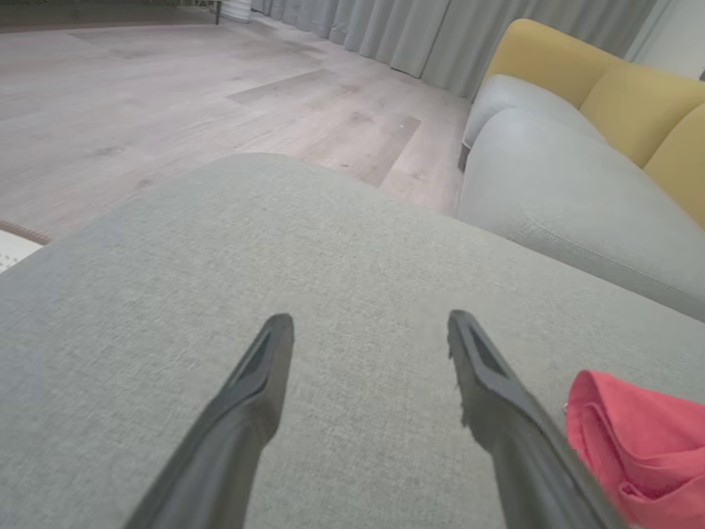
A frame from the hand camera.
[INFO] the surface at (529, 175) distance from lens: 80.5 cm
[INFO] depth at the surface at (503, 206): 73.6 cm
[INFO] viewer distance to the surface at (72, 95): 126.5 cm
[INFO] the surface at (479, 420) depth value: 7.9 cm
